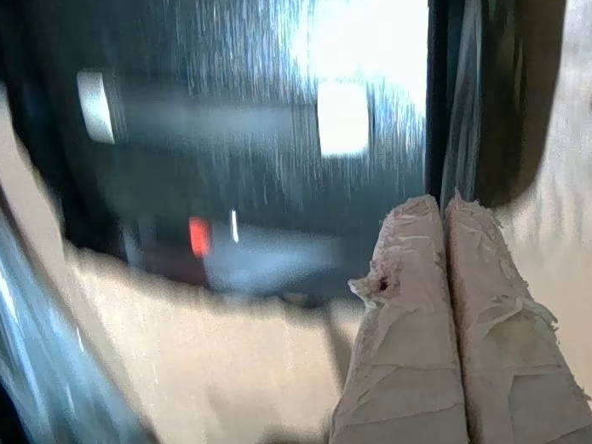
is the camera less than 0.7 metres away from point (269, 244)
yes

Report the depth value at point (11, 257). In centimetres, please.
73.2 centimetres

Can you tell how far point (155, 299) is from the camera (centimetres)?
67.5 centimetres

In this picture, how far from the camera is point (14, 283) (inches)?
29.0 inches

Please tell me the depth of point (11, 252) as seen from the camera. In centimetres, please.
73.1 centimetres

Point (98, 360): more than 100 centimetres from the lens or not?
no

